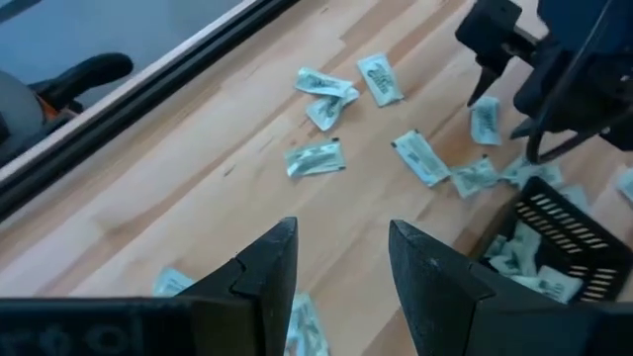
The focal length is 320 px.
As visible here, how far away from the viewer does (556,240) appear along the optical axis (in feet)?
1.06

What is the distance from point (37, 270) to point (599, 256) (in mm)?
517

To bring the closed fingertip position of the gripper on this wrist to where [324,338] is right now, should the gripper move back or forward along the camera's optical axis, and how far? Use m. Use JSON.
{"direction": "forward", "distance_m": 0.180}

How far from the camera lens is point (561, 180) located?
349 mm

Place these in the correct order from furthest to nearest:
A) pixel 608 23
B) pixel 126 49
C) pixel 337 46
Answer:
pixel 126 49 > pixel 337 46 > pixel 608 23

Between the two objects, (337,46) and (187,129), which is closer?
(187,129)

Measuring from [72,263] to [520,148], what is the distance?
47.4 cm

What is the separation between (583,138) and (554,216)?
89 mm

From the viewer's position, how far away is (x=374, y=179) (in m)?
0.34

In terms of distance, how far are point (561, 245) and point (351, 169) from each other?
0.23 m

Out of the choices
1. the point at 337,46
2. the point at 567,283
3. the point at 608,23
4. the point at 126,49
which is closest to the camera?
the point at 608,23

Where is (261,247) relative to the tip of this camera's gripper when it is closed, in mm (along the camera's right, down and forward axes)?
(-25, -2, -27)

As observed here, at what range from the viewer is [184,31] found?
1324 millimetres

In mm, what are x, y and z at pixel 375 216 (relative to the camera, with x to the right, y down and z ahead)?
(58, 36, 326)

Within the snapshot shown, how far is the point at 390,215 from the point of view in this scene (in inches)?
12.91

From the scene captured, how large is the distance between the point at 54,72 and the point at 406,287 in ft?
5.25

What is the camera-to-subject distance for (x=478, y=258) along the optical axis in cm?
27.4

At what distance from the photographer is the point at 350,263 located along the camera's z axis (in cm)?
31.0

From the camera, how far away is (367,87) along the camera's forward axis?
1.212ft

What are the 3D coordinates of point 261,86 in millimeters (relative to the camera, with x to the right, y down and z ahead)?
(-64, -105, 358)

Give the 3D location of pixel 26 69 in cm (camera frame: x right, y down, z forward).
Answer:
(-112.0, -42.6, 121.6)

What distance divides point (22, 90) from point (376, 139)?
0.90 meters

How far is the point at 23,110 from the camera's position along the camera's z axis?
0.75 meters

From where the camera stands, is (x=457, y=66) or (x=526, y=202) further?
(x=457, y=66)

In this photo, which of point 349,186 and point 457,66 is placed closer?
point 349,186

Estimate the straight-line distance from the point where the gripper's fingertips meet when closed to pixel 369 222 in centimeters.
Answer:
21.9

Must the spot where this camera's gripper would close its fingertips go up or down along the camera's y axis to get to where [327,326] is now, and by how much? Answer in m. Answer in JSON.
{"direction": "down", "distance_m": 0.115}
